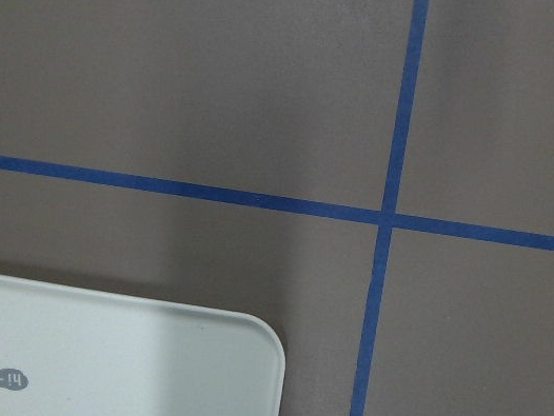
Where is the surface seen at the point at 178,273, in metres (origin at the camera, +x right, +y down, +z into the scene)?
(-0.071, 0.048, 0.357)

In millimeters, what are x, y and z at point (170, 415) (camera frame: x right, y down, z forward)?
(-78, 152, 358)

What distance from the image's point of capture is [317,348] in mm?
348

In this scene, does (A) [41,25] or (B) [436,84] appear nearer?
(B) [436,84]

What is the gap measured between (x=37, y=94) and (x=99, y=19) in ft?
0.23

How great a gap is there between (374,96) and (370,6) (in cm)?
6.2

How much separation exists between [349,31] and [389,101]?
5.7cm

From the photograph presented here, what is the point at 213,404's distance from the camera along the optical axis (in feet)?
1.16

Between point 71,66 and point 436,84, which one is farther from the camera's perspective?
point 71,66

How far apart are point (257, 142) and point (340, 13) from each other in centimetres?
10.7

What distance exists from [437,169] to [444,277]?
0.251ft

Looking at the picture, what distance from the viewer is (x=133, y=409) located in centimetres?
36.1

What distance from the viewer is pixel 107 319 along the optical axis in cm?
36.1

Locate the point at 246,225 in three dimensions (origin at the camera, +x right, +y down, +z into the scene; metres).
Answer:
(-0.021, 0.013, 0.351)

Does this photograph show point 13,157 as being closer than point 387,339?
No

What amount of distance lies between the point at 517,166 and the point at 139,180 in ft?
0.88

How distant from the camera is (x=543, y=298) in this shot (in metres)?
0.33

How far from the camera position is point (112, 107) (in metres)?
0.36

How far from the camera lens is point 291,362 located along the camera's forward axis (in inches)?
13.78

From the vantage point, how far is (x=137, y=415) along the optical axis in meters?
0.36

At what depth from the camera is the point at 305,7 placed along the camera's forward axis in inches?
13.49
